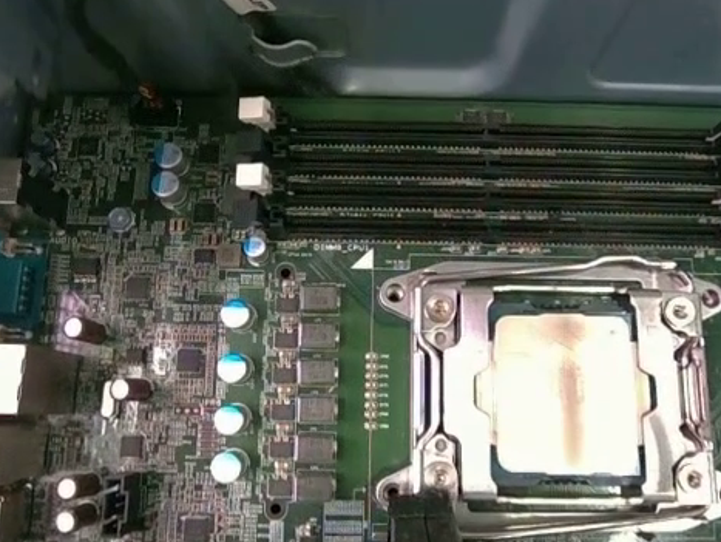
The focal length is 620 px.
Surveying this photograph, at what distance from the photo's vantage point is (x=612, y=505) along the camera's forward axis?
16.2 cm

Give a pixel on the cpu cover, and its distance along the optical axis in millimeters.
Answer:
[562, 292], 175 millimeters

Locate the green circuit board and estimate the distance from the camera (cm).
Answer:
[172, 292], 18.0 cm

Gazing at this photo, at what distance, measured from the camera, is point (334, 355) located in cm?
17.5

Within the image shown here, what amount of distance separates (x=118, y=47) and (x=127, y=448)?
11.0cm

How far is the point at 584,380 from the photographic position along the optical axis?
0.542ft

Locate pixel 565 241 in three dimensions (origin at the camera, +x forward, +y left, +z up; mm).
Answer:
(180, -61, 9)

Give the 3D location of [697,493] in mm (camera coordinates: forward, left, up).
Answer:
(160, -91, -60)

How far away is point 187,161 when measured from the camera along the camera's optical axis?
18.6 cm

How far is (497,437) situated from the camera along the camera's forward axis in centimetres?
16.3

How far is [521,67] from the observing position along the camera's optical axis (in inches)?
7.04

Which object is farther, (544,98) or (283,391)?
(544,98)

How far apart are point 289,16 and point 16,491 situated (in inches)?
5.62

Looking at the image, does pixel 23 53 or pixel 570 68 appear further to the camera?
pixel 570 68

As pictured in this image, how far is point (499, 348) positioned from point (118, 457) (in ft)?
0.36

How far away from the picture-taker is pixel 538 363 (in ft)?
0.55

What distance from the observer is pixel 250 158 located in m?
0.17

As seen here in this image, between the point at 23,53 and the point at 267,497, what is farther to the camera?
the point at 267,497

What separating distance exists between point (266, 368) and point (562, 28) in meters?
0.12
